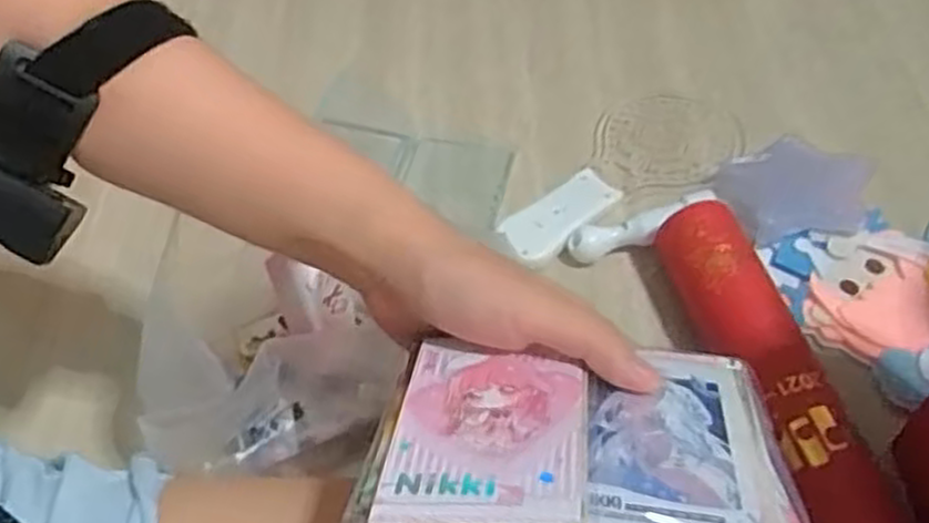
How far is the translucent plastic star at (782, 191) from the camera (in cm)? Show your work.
Endpoints: (712, 189), (871, 166)
Physical size: about 11.0 cm
Apparent size = sqrt((871 - 712)^2 + (189 - 166)^2) = 161 px
Focal length: about 830 px
Distance from the camera = focal length * physical size / apparent size = 830 * 11.0 / 161 = 56.7 cm
